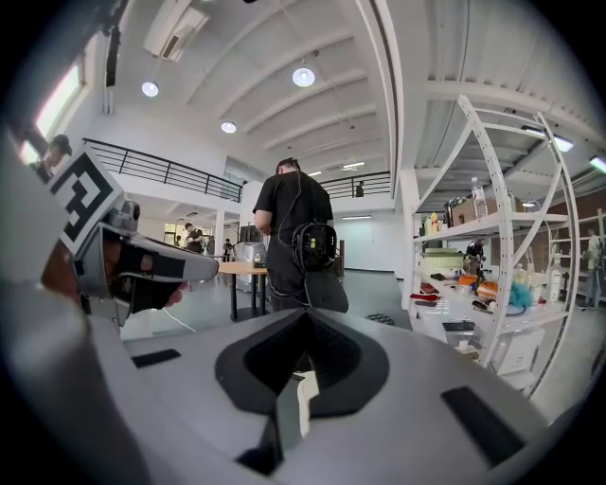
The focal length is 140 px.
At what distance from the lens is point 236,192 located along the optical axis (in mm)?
6129

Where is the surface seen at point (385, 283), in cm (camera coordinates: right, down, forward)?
(222.3, 124.4, 354.0)

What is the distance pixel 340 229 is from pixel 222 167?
18.282 feet

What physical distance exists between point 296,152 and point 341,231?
4277 mm

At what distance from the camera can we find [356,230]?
18.359ft

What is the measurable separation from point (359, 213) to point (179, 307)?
6.041m

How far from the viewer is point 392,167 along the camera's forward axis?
2404mm

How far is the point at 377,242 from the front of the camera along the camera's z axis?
5137 millimetres

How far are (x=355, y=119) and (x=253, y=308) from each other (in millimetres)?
6270

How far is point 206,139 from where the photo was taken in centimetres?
436.4

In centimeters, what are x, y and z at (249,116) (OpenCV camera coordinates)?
(-206.2, -457.0, 420.1)

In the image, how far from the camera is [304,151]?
6.119 metres

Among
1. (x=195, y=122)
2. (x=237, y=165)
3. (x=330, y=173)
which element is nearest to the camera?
(x=195, y=122)

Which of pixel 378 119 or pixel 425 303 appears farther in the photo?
pixel 378 119

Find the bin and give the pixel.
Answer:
(304,397)

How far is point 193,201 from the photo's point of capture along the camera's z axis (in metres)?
4.302

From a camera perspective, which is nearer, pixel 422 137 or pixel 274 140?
pixel 422 137

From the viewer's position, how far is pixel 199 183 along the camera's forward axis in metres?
4.427
